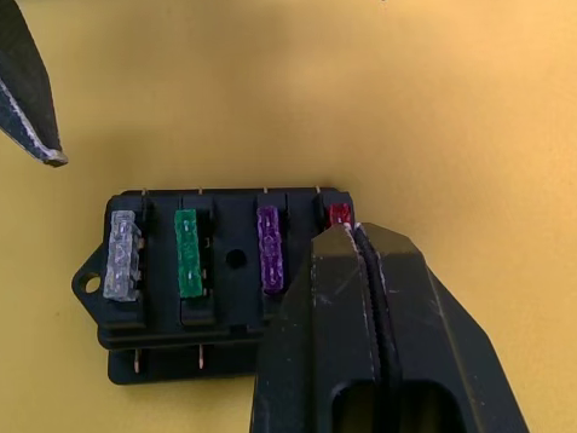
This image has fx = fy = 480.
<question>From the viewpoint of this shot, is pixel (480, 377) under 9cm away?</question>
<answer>Yes.</answer>
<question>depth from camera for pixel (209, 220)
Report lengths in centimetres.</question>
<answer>13.2cm.</answer>
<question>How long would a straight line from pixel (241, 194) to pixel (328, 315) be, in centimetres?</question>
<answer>7.7cm.</answer>
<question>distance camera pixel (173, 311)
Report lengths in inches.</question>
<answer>4.9in.</answer>
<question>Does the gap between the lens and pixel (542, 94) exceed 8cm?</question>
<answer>Yes.</answer>
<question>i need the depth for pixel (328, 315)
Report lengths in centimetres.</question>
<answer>6.6cm.</answer>
